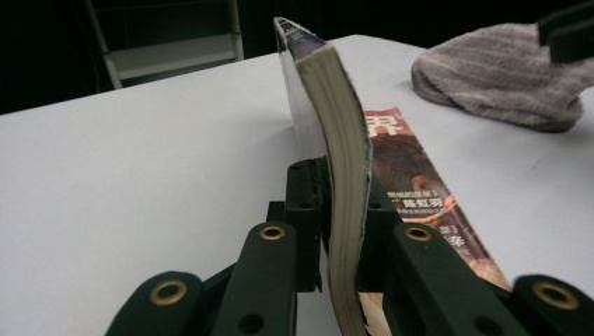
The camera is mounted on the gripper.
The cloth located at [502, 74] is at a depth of 310 mm.
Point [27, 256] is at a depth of 184 mm.
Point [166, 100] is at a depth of 377 mm.
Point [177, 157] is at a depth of 272 mm.
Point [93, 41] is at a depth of 1463 mm.
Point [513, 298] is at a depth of 57 mm.
